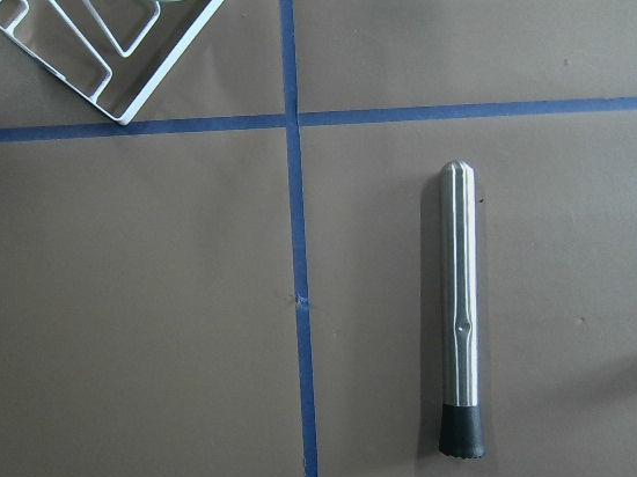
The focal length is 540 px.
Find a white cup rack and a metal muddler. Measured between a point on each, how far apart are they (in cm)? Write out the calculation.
White cup rack: at (122, 42), depth ≈ 39.0 cm
Metal muddler: at (461, 435), depth ≈ 37.6 cm
Difference across the image ≈ 37.0 cm
Depth difference = 39.0 - 37.6 = 1.4 cm
Total distance = √(difference across the image² + depth difference²) = √(37.0² + 1.4²) = 37.0 cm
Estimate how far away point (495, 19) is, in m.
0.399
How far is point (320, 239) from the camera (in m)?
0.397
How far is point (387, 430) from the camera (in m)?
0.396
